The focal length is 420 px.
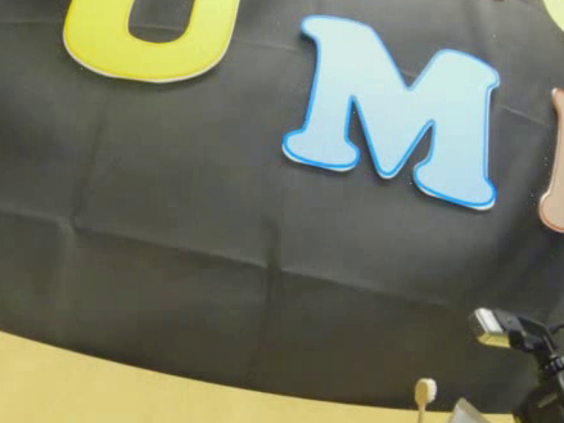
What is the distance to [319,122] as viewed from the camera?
713 mm

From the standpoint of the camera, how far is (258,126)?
0.691 m

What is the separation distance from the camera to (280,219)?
0.686 meters

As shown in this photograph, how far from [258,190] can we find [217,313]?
0.781 ft

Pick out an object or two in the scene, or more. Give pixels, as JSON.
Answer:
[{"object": "toothbrush", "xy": [423, 399]}]

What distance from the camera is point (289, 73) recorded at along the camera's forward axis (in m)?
0.713

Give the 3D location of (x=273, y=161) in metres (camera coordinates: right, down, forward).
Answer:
(-0.012, -0.095, 0.692)

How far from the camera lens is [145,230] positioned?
63.6cm

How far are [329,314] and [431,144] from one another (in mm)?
409

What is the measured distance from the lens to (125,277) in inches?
24.48

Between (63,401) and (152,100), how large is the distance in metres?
0.551

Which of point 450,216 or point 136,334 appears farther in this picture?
point 450,216

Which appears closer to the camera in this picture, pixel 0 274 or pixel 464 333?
pixel 0 274

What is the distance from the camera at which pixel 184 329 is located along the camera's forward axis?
637mm

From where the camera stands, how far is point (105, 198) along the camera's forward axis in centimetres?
62.6

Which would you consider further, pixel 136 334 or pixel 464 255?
pixel 464 255

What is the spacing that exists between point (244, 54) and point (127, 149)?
0.289m

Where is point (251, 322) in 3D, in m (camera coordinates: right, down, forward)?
(-0.046, 0.207, 0.662)
